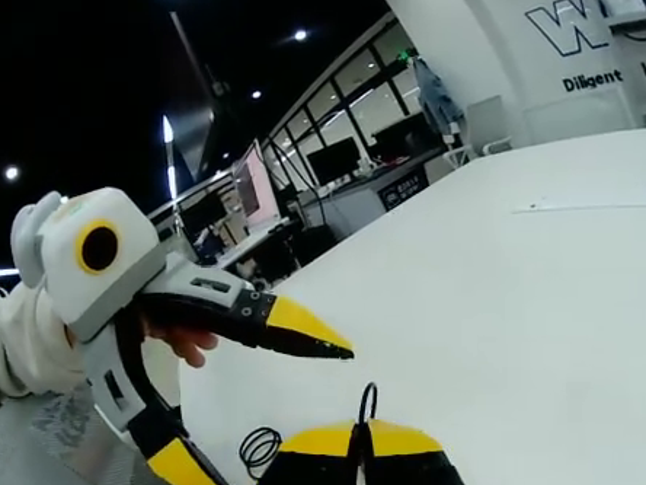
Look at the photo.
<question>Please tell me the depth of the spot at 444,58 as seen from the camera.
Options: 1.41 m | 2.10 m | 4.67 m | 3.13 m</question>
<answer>2.10 m</answer>
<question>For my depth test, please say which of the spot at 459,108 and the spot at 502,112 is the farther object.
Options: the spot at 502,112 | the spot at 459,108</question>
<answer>the spot at 459,108</answer>
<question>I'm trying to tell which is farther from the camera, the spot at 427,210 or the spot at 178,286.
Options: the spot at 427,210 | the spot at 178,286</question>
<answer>the spot at 427,210</answer>
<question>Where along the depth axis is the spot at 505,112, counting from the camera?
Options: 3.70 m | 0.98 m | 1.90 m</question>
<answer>1.90 m</answer>
